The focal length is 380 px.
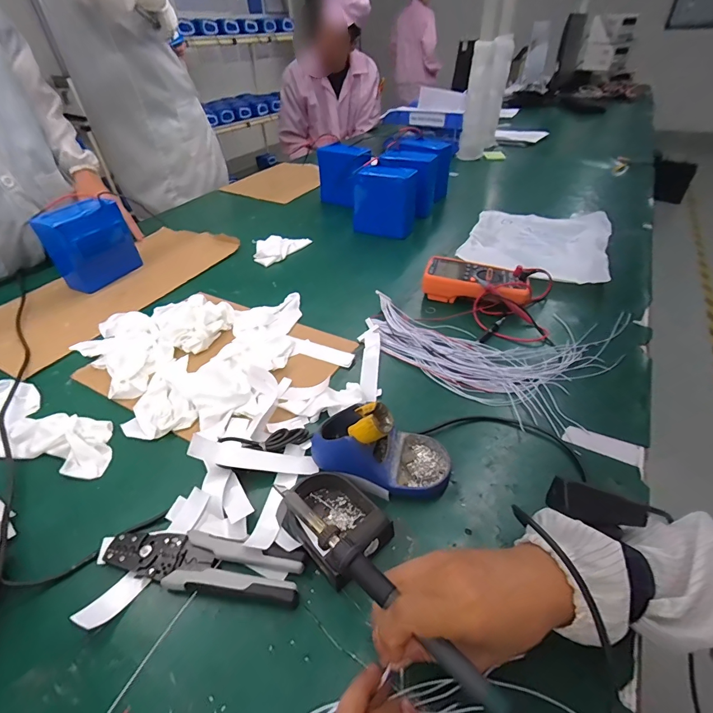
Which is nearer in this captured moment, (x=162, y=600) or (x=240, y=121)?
(x=162, y=600)

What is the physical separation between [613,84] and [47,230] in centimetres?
253.1

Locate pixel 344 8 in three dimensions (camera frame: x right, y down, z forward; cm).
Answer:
(-4.2, -120.2, 132.5)

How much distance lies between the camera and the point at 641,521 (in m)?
0.315

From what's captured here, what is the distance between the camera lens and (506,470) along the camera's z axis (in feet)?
1.448

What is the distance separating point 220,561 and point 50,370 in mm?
457

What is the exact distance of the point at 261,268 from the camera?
82.7 centimetres

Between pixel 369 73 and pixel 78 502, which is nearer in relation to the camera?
pixel 78 502

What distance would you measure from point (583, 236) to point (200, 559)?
3.061 ft

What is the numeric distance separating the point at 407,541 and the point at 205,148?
127.5 cm

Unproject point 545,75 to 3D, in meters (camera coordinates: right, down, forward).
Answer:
(0.991, -1.470, 2.005)

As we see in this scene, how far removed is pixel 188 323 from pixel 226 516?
0.343 meters

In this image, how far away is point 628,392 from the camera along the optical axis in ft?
1.712

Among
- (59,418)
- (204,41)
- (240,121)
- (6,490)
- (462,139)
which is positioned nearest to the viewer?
(6,490)

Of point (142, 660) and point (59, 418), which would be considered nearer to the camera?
point (142, 660)

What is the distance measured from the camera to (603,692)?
0.291m

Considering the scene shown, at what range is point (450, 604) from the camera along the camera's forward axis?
248mm

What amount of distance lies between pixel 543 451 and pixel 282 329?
42.7 centimetres

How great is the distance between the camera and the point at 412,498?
0.415 meters

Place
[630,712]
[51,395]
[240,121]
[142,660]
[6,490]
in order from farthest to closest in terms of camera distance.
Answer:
[240,121], [51,395], [6,490], [142,660], [630,712]

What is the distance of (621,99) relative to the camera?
187.1 cm

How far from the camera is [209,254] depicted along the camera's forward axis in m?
0.856

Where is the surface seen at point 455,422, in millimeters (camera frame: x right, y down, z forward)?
(129, 86, 499)
